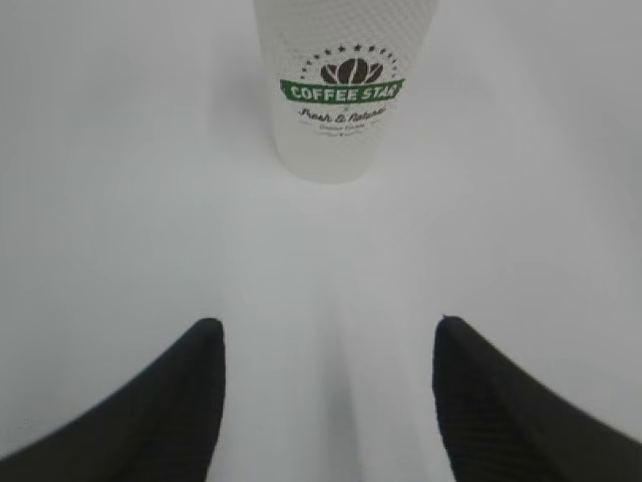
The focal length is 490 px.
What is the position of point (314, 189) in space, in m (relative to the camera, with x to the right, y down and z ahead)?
(-0.004, -0.019, 0.261)

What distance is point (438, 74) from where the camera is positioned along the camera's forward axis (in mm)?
336

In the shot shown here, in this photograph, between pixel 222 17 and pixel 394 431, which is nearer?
pixel 394 431

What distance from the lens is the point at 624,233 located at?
10.16 inches

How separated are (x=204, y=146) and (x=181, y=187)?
0.107 feet

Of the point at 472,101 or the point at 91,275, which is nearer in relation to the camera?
the point at 91,275

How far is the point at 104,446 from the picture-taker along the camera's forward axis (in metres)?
0.069

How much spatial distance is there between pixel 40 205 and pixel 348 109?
153 millimetres

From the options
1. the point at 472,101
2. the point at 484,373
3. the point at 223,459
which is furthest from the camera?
the point at 472,101

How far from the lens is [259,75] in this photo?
0.317m

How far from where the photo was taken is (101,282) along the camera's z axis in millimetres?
214

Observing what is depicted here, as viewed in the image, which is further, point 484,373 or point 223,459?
point 223,459

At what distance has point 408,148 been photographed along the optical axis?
28.8 cm

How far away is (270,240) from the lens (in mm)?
237

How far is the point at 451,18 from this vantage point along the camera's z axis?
38.5 cm

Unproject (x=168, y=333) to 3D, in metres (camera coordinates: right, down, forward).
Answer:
(-0.062, 0.044, 0.202)

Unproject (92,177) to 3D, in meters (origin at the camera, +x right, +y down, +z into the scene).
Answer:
(-0.116, -0.024, 0.252)

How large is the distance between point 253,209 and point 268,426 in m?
0.106

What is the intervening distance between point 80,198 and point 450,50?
264 millimetres

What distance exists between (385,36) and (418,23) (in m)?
0.016

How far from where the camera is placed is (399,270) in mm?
232

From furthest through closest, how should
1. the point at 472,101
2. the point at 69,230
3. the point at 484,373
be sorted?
1. the point at 472,101
2. the point at 69,230
3. the point at 484,373

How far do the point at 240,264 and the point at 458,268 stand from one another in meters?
0.103
